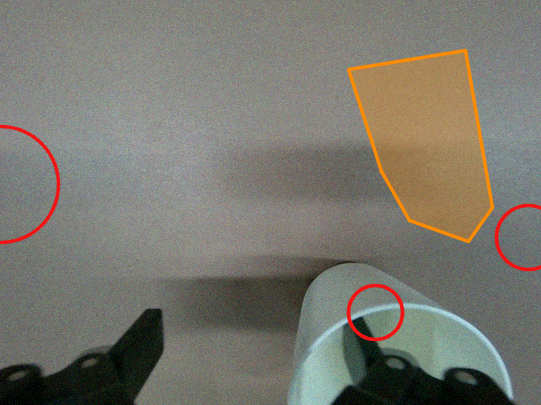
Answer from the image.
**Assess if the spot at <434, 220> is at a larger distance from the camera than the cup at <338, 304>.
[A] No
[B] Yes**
B

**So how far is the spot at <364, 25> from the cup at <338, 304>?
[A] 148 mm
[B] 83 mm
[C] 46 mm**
A

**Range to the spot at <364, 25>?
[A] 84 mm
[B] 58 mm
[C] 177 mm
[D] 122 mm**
C

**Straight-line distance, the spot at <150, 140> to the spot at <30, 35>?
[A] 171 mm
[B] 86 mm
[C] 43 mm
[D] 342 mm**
B

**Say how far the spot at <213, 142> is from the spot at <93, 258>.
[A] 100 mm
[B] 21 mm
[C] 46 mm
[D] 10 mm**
A

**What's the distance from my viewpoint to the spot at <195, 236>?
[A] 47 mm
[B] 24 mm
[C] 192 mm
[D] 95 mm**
C

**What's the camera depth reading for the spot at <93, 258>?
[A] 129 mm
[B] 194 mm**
B

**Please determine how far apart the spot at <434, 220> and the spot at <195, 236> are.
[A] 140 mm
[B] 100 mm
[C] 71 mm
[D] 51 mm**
A

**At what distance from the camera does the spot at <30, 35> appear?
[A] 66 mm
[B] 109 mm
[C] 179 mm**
C

